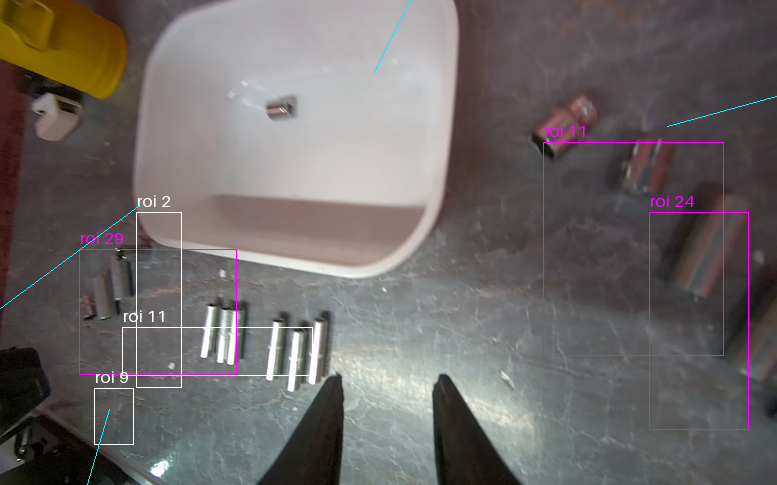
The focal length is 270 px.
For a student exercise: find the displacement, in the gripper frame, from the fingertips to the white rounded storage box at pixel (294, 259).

Left by 5.3cm, then up by 0.6cm, then forward by 7.4cm

